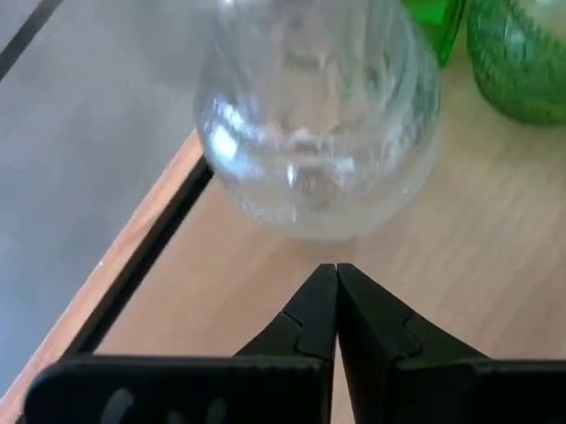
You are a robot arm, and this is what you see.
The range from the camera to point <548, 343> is 13 centimeters.
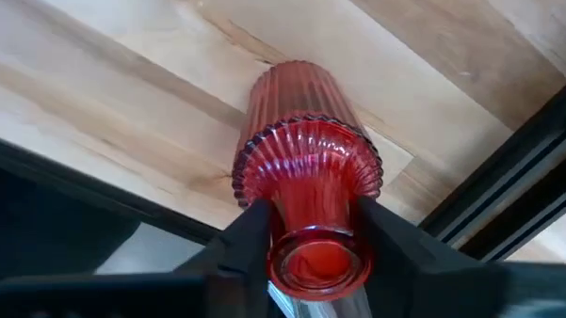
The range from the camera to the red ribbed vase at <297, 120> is 11 centimeters.
